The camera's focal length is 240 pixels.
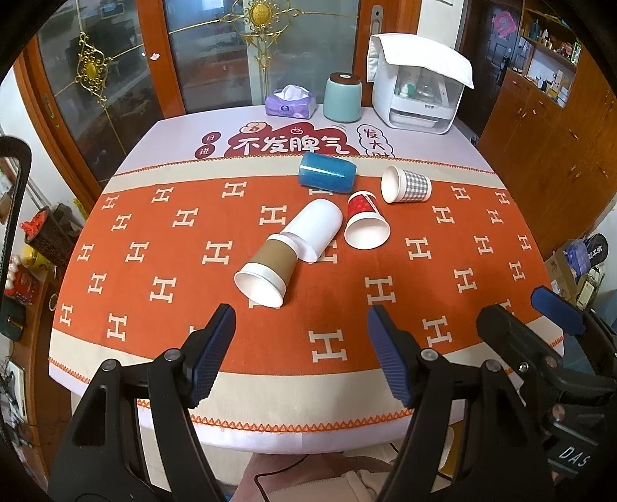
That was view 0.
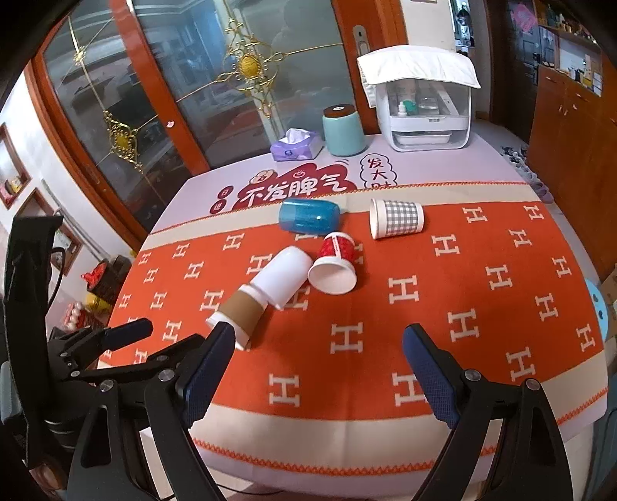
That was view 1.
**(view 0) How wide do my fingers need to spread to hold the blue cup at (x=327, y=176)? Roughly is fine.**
About 7 cm.

